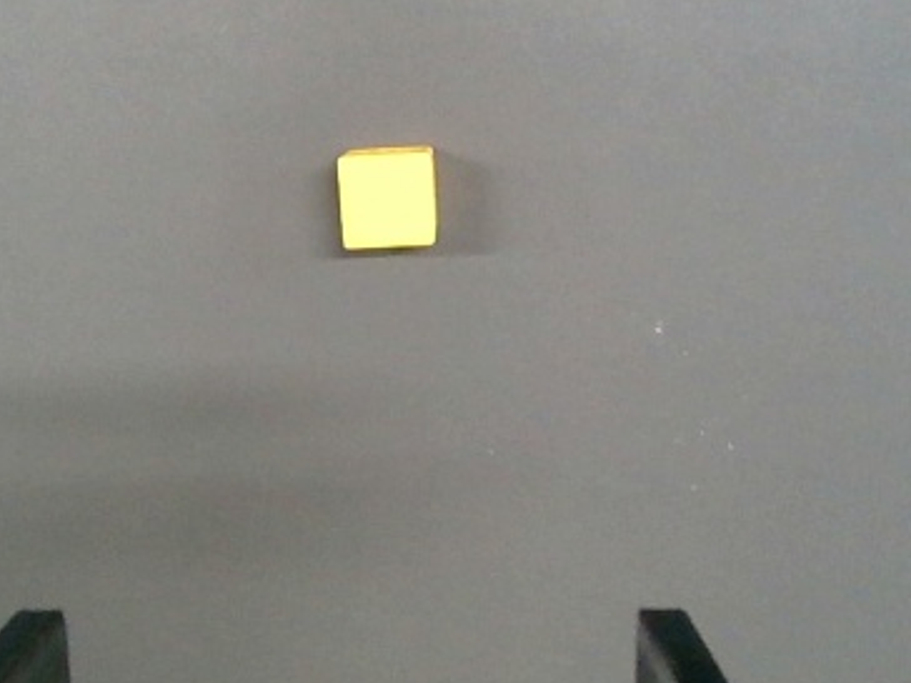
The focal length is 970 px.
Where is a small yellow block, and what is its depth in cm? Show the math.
Pixel: (386, 183)
Opposite edges: (385, 149), (391, 249)
Size in the image = sqrt((391 - 385)^2 + (249 - 149)^2) = 100 px
Real size ≈ 5.4 cm
Depth = focal length * real size / size in the image = 970 * 5.4 / 100 = 52.4 cm
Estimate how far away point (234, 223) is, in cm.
57.9
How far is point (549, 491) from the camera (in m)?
0.605
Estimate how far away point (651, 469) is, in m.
0.598
